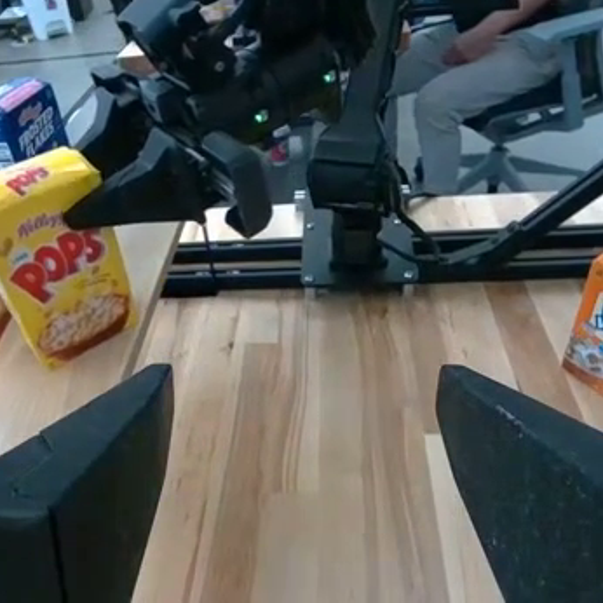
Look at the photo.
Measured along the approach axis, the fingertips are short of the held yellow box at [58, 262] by 23.4 centimeters.
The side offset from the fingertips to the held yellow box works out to 13.5 centimeters to the left.
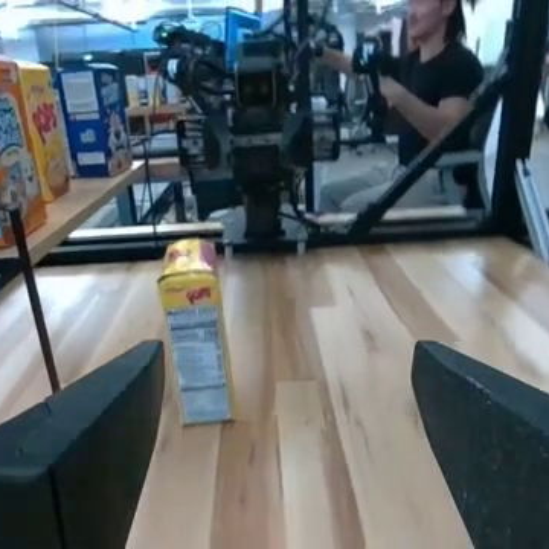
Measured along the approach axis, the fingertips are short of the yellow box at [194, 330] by 21.7 centimeters.
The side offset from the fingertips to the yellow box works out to 5.0 centimeters to the left.
